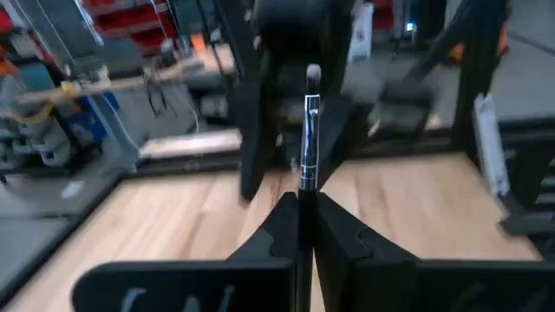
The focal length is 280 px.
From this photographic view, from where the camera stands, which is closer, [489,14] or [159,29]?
[489,14]

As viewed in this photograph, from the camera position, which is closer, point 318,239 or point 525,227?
point 318,239

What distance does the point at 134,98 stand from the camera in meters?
3.565

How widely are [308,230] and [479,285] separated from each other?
0.210 ft

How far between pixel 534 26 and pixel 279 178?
4122 millimetres

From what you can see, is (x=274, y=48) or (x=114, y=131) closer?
(x=274, y=48)

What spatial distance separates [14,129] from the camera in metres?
2.455

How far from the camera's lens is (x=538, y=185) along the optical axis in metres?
0.497

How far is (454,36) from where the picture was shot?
0.406 m

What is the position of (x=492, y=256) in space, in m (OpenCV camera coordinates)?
(0.255, 0.118, 0.333)

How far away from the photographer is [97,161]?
281.3 centimetres

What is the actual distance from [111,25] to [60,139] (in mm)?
2119

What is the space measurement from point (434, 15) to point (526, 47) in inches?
37.98

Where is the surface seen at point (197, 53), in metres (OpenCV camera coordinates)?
(-0.610, -0.779, 2.068)

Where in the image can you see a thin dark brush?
(310, 113)

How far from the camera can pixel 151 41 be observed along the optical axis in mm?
4179

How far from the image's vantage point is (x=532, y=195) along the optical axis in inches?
19.60

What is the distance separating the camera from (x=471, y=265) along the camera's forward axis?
0.036 metres
